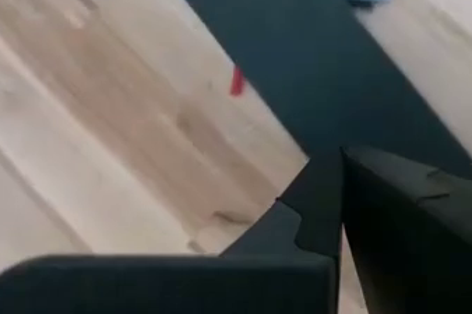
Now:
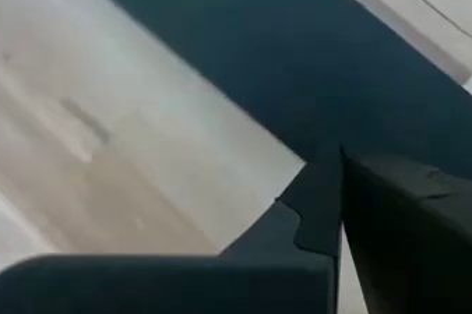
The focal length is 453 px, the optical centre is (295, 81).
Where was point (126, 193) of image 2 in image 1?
[108, 52]
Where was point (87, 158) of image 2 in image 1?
[80, 25]
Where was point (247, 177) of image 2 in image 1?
[199, 34]
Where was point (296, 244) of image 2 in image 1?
on the gripper
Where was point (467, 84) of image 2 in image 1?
out of view
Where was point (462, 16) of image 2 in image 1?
out of view
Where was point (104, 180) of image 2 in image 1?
[92, 43]
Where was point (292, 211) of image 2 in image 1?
on the gripper
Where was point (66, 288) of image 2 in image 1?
on the gripper
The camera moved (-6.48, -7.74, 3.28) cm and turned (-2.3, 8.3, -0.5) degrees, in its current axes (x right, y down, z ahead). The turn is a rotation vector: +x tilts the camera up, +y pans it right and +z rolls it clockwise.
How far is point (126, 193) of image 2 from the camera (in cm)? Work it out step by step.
Match in image 1: (108, 52)
Lens distortion: small
With the camera's turn undone = (108, 52) rotated by (2.3, -8.3, 0.5) degrees = (25, 29)
Parallax in y = 29 − 193 = -164 px
Pixels from centre = 29 − 81 = -52 px
Depth = (focal length × move down − pixels from centre × move ahead) / parallax = (453 × (-7.74) − (-52) × 3.28) / (-164) = (-3506.22 − (-170.56)) / (-164) = -3335.66 / (-164) = 20.3 cm
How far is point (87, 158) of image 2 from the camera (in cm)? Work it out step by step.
Match in image 1: (80, 25)
Lens distortion: small
With the camera's turn undone = (80, 25) rotated by (2.3, -8.3, 0.5) degrees = (-8, -2)
Parallax in y = -2 − 158 = -160 px
Pixels from centre = -2 − 81 = -83 px
Depth = (focal length × move down − pixels from centre × move ahead) / parallax = (453 × (-7.74) − (-83) × 3.28) / (-160) = (-3506.22 − (-272.24)) / (-160) = -3233.98 / (-160) = 20.2 cm
